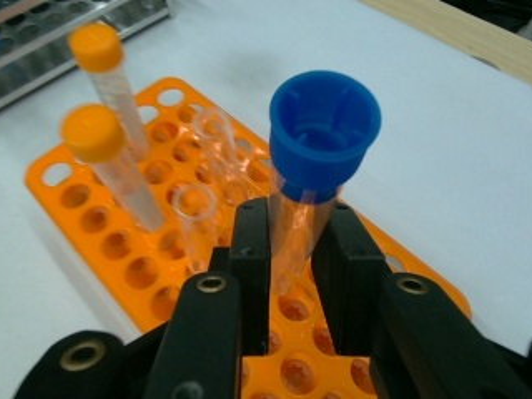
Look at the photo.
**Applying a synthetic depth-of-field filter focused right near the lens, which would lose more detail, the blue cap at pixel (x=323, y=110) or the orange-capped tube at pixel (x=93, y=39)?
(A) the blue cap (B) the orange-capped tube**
B

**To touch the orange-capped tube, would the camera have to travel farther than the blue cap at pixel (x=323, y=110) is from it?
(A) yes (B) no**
A

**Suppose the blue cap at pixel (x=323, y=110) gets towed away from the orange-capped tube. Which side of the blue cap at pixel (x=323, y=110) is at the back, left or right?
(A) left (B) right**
A

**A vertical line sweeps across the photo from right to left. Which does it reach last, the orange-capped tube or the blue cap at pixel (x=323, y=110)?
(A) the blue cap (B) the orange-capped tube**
B

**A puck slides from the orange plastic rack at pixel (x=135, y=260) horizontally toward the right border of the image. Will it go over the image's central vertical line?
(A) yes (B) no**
A

